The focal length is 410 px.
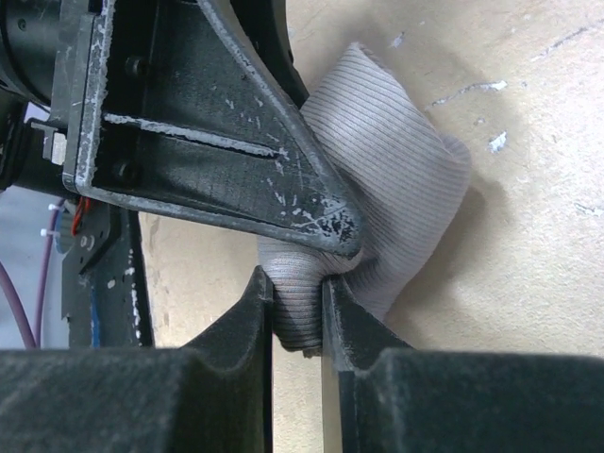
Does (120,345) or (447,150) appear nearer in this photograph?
(447,150)

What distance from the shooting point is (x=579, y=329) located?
4.35 inches

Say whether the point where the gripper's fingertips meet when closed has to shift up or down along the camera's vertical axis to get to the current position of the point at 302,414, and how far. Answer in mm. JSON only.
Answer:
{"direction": "down", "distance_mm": 61}

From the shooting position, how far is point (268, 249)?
0.128 meters

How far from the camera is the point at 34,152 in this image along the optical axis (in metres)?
0.338

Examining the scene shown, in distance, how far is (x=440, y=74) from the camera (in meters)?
0.160

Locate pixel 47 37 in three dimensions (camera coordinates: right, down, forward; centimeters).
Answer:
(-8.5, -6.3, 13.7)

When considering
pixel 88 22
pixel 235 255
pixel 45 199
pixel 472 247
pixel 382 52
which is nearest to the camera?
pixel 88 22

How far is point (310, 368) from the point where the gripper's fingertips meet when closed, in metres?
0.049

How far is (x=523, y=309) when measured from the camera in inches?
4.79

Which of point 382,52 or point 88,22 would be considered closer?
point 88,22

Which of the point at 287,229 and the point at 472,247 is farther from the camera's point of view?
the point at 472,247

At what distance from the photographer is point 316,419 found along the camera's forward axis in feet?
0.541

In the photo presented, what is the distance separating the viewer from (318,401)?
0.167 metres

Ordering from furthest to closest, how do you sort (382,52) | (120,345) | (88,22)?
1. (120,345)
2. (382,52)
3. (88,22)

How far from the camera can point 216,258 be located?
239mm

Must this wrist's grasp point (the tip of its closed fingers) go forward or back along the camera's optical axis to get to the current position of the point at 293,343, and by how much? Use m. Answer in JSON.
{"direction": "back", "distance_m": 0.026}

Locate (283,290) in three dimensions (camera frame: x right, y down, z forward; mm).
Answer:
(-5, 19, 122)

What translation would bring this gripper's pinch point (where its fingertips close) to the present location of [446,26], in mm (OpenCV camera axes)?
(59, -97, 14)

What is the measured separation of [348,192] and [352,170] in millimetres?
11

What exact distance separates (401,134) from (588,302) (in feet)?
0.227

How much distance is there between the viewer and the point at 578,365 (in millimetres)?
33

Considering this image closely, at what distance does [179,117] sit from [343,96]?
0.049 m

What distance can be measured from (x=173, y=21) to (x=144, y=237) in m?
0.222

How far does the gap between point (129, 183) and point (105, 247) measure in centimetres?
24.6

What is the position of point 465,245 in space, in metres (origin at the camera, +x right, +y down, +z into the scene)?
(0.056, 0.007, 0.138)
